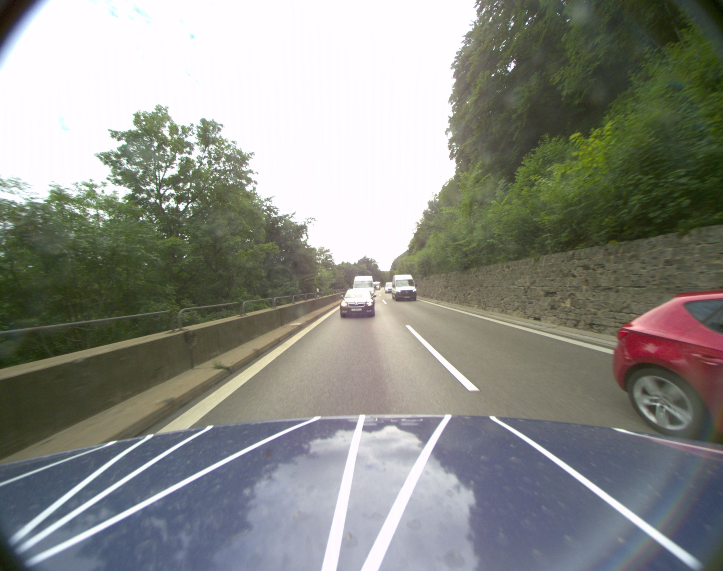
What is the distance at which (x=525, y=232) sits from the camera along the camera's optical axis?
10379 millimetres

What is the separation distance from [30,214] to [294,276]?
2750 centimetres

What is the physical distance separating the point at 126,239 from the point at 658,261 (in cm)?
1668

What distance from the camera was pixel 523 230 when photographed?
1046cm

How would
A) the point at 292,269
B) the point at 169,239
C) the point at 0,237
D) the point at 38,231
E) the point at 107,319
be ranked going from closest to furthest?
the point at 0,237 < the point at 38,231 < the point at 107,319 < the point at 169,239 < the point at 292,269

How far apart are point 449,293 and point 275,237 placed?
26.3m

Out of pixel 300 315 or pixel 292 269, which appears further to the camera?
pixel 292 269

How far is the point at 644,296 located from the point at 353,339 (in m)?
7.24

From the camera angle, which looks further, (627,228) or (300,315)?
(300,315)

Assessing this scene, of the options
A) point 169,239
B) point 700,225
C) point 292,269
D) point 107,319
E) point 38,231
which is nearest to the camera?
point 700,225

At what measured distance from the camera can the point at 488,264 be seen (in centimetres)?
1447

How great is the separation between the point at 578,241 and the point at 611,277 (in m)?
2.41

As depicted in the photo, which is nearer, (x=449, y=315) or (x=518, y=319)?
(x=518, y=319)

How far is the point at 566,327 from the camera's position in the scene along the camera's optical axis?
3716 millimetres

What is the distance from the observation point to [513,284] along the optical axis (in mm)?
11089

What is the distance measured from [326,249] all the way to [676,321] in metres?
70.6

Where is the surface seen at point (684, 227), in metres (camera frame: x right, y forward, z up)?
(7.15, 5.65, 1.36)

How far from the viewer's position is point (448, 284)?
800 inches

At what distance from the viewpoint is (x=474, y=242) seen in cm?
1626

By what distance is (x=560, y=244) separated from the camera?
29.5 ft

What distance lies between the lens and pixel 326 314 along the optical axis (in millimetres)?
15304

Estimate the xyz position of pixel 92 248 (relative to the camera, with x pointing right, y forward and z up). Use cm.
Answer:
(-835, 783, 122)

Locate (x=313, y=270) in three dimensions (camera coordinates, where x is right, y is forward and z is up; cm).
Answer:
(-787, 4001, 273)
